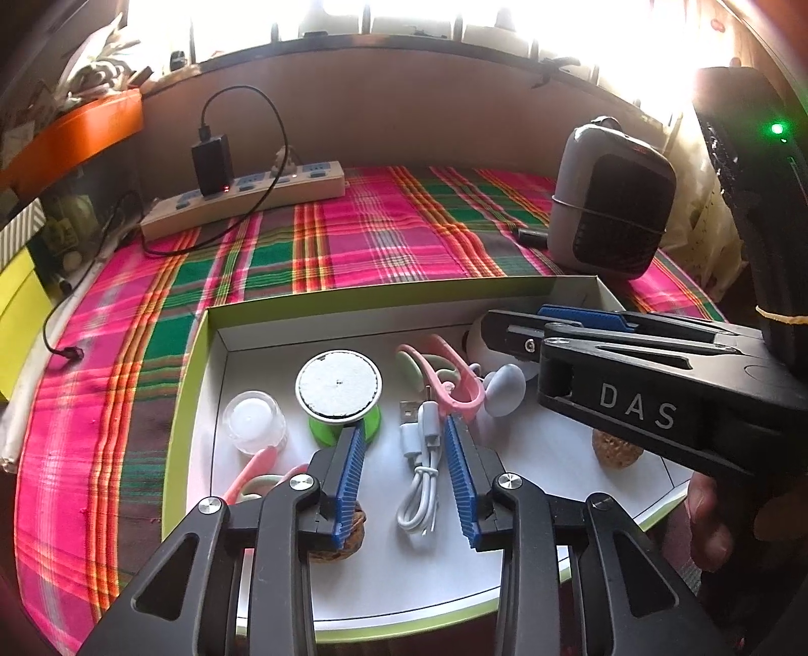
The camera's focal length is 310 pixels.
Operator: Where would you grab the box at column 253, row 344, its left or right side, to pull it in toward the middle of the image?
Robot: right
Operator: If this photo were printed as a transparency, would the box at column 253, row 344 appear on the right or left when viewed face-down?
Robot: right
